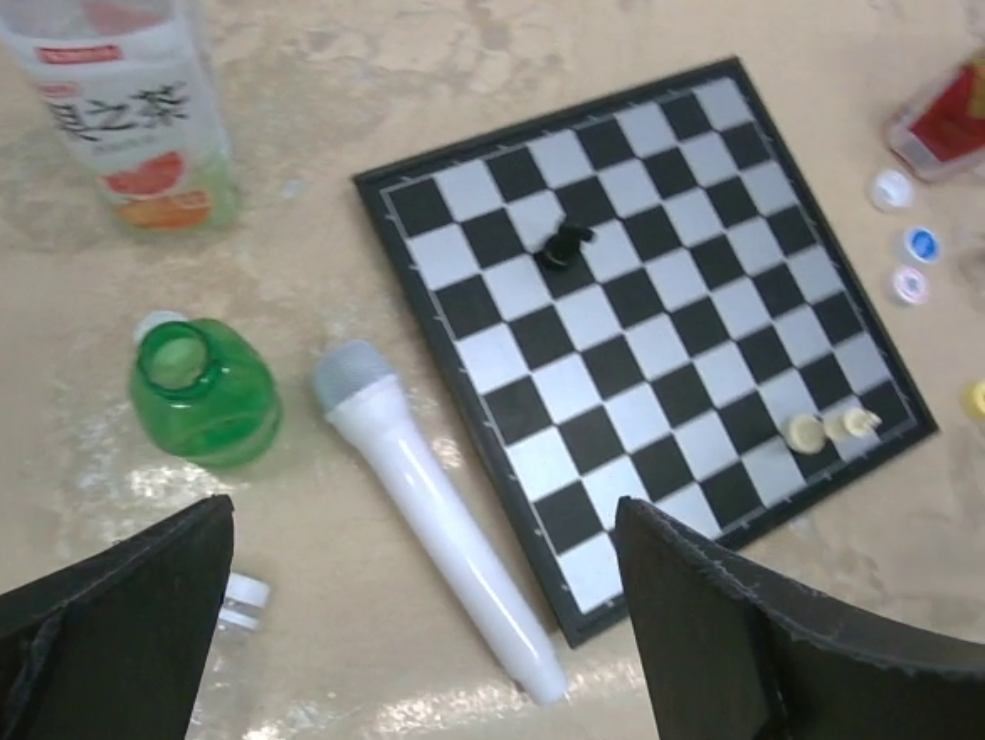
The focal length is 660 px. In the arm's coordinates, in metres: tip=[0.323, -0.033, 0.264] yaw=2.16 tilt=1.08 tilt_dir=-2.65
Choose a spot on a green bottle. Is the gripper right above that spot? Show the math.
Green bottle: pixel (202, 387)
Going straight down, the gripper lands at: (360, 535)
Offset right in the picture ≈ -0.069 m
Offset up in the picture ≈ 0.050 m
Picture right, in the arm's axes = (cos(yaw), sin(yaw)) = (cos(2.16), sin(2.16)) = (-0.556, 0.831)
Picture up, in the arm's axes = (-sin(yaw), cos(yaw)) = (-0.831, -0.556)
Move = offset right * picture right + offset up * picture up = -0.069 * (-0.556, 0.831) + 0.050 * (-0.831, -0.556) = (-0.003, -0.085) m
New position = tip + move = (0.323, -0.033) + (-0.003, -0.085) = (0.320, -0.118) m
Distance to move = sqrt((-0.003)^2 + (-0.085)^2) = 0.085 m
Lined up (within 0.02 m)? 0.085 >= 0.02, so no
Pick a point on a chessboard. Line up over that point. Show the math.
Chessboard: pixel (642, 370)
Going straight down, the gripper lands at: (360, 535)
Offset right in the picture ≈ 0.175 m
Offset up in the picture ≈ 0.105 m
Picture right, in the arm's axes = (cos(yaw), sin(yaw)) = (cos(2.16), sin(2.16)) = (-0.556, 0.831)
Picture up, in the arm's axes = (-sin(yaw), cos(yaw)) = (-0.831, -0.556)
Move = offset right * picture right + offset up * picture up = 0.175 * (-0.556, 0.831) + 0.105 * (-0.831, -0.556) = (-0.185, 0.087) m
New position = tip + move = (0.323, -0.033) + (-0.185, 0.087) = (0.138, 0.054) m
Distance to move = sqrt((-0.185)^2 + 0.087^2) = 0.204 m
Lined up before moving (within 0.02 m)? 0.204 >= 0.02, so no
